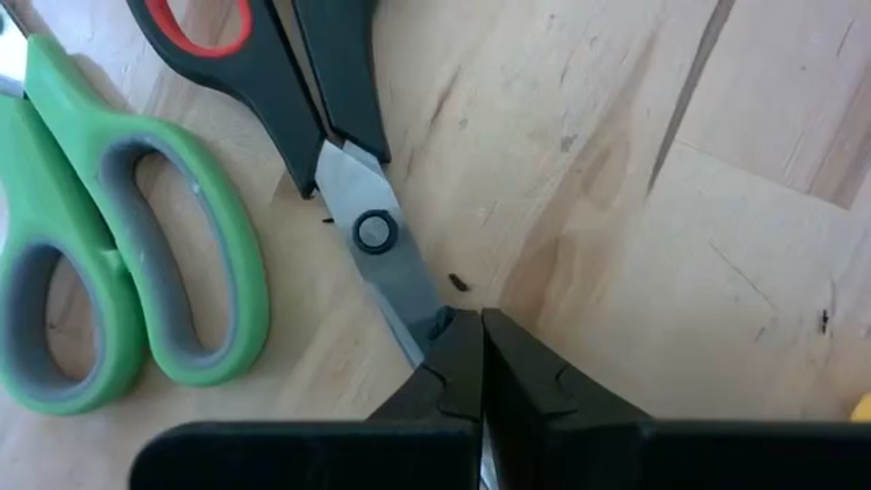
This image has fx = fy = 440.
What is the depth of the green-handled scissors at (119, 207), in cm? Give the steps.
Physical size ≈ 5.4 cm
Edge pixels: (8, 207), (242, 207)
Apparent size = 242 - 8 = 234 px
Depth = focal length * physical size / apparent size = 440 * 5.4 / 234 = 10.2 cm
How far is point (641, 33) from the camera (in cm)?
9.6
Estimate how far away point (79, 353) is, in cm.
10.9
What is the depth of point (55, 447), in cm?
11.0
